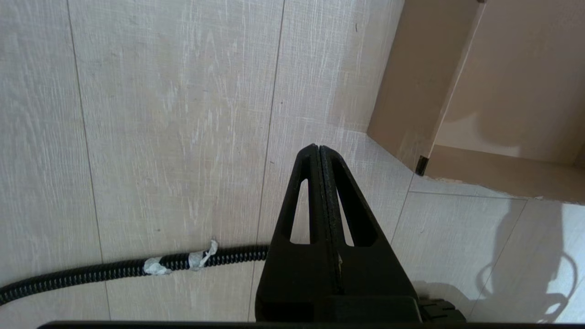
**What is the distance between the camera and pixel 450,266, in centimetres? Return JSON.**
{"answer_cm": 47.8}

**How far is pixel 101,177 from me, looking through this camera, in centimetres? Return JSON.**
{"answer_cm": 35.4}

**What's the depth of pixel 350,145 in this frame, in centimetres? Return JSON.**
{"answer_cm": 37.6}

